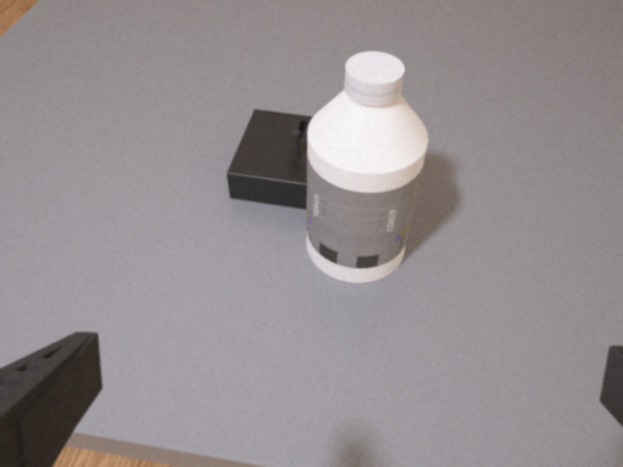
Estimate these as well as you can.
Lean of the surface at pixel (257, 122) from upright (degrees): 90°
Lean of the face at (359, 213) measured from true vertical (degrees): 0°
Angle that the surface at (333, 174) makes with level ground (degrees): 90°
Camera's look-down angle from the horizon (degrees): 49°
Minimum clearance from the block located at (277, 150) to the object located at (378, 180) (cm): 0.6 cm
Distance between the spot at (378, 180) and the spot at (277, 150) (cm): 13.5 cm
